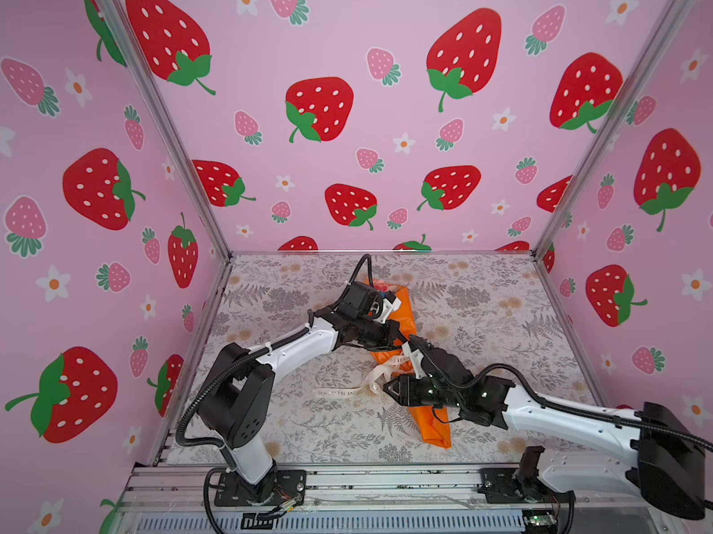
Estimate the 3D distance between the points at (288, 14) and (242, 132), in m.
0.32
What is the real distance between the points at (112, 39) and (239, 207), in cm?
49.5
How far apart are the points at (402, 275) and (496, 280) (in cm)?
33.1
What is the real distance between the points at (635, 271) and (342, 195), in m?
0.86
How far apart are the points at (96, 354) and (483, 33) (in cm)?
109.8
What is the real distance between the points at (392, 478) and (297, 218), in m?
0.85
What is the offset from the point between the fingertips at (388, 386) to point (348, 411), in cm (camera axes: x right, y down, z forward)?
-10.0, 9.4, 8.6
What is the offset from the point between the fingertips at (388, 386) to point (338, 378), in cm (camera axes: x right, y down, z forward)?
-13.1, 2.0, 13.7
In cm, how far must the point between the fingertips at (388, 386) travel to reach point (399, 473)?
20.8
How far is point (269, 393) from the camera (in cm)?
48.6
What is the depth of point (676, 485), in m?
0.40
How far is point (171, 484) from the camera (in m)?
0.77
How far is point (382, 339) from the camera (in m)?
0.76
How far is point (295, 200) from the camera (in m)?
1.11
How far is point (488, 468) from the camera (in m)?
0.77
